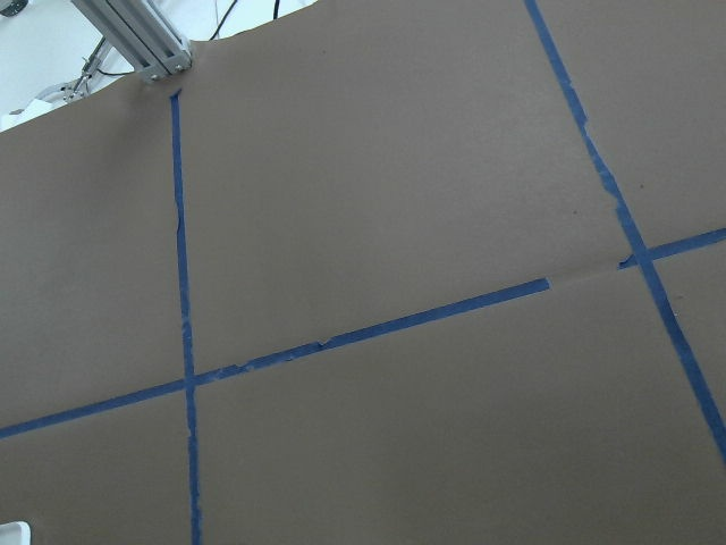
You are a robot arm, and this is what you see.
Let me know how far beyond pixel [175, 355] pixel [338, 45] sits along the viewing direction.
about 0.078 metres
how far away is pixel [30, 413] from pixel [177, 504]
about 0.200 metres
Of pixel [177, 504] and pixel [184, 123], which lies nearer to the camera?
pixel [177, 504]
Find the depth of pixel [30, 413].
about 0.520 metres
Along the viewing direction, how far away is pixel [284, 234]?
about 0.507 metres
